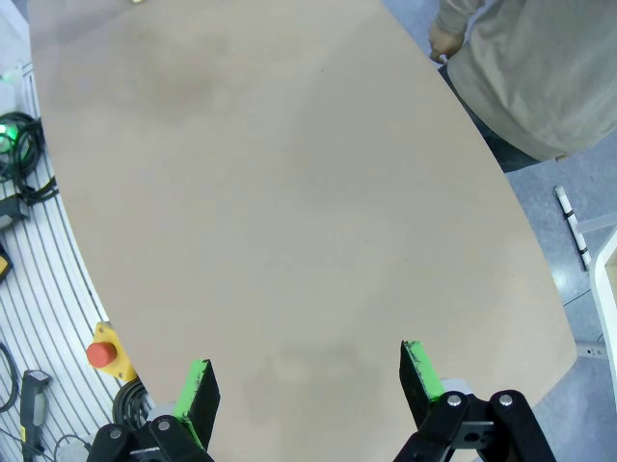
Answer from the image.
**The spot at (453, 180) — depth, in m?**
0.472

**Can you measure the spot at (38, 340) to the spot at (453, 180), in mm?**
760

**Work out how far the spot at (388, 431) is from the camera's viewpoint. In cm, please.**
41.4

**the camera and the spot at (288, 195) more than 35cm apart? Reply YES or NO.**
YES.

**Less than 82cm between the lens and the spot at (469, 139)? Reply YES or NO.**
YES.

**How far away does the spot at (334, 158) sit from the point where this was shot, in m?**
0.456

